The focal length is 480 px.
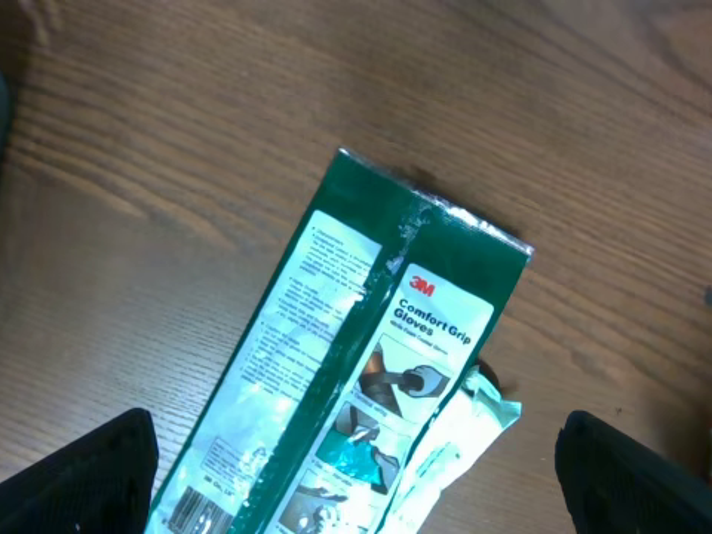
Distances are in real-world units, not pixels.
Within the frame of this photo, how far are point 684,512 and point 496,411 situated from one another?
26.1 centimetres

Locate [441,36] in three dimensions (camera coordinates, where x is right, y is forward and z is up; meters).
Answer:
(0.057, 0.319, 0.153)

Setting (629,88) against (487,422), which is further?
(629,88)

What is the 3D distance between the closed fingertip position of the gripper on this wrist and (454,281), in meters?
0.215

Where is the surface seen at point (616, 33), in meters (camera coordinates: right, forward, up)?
(0.179, 0.328, 0.160)

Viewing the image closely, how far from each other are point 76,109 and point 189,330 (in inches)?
6.22

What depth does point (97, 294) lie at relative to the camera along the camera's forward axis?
0.309 m

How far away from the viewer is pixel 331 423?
0.296 metres

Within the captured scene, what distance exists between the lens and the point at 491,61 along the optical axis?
32.3cm

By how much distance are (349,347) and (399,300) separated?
4.3 cm

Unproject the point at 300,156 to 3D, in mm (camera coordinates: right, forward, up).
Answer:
(-36, 316, 72)

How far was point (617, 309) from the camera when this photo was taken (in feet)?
1.104

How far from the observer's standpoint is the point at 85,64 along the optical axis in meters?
0.303

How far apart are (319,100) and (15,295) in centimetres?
23.3

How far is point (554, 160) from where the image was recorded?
12.94 inches

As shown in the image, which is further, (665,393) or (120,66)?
(665,393)

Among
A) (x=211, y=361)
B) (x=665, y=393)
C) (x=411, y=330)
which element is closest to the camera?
(x=411, y=330)

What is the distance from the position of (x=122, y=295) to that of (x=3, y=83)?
0.148m

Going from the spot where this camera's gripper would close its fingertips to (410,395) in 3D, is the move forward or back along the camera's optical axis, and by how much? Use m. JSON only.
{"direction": "forward", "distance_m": 0.196}

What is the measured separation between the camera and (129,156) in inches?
12.10

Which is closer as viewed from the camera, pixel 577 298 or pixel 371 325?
pixel 371 325

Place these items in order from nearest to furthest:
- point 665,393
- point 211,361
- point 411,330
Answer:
point 411,330 → point 211,361 → point 665,393

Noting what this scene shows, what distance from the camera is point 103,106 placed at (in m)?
0.305

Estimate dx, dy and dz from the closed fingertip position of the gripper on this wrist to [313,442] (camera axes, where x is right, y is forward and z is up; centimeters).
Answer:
(-2.5, 20.1, -7.5)

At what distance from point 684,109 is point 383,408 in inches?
11.52

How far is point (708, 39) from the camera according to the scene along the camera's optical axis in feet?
1.095

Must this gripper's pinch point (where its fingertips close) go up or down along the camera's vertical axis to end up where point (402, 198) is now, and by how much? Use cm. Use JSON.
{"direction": "up", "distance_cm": 7.7}
